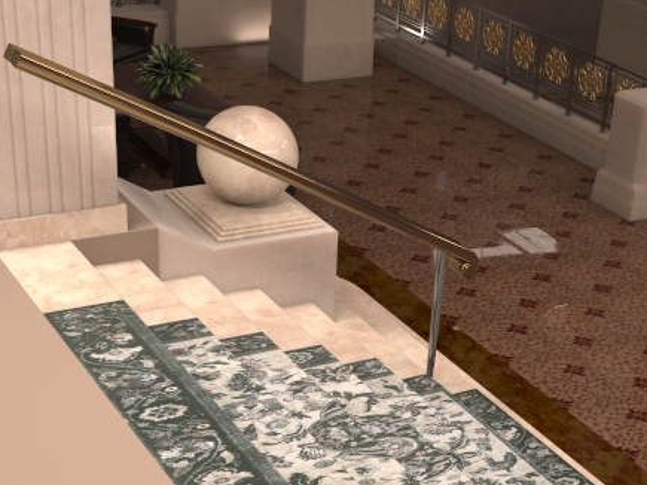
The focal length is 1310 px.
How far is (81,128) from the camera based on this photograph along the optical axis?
580 cm

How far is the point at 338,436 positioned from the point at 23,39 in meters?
2.08

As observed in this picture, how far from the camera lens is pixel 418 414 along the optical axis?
18.6ft

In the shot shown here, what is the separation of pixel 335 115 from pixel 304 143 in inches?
31.2

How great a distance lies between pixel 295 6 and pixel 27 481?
8182 mm

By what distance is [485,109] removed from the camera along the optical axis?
11.4m

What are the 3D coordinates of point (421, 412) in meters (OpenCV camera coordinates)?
(0.43, 0.74, 5.67)

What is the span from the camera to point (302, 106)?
11216 mm

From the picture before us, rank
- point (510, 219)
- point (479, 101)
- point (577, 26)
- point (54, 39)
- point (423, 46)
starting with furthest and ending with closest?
point (577, 26), point (423, 46), point (479, 101), point (510, 219), point (54, 39)

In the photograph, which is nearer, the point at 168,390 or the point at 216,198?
the point at 168,390

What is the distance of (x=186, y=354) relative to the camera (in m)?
5.28

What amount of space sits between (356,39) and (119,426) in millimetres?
7925

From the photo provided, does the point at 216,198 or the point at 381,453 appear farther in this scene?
the point at 216,198

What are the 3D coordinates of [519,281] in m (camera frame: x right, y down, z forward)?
(1.22, 0.24, 8.12)

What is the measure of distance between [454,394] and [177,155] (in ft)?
9.04

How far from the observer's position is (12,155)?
5.70 metres

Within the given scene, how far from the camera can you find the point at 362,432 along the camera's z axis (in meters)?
5.02

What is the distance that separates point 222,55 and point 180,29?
0.47 m

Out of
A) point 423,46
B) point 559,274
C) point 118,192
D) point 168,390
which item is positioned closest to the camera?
point 168,390

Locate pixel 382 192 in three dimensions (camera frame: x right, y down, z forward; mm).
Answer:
(427, -347, 9445)

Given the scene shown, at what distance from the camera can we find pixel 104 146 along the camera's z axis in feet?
19.3

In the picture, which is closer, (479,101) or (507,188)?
(507,188)

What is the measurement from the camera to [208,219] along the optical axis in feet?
21.5
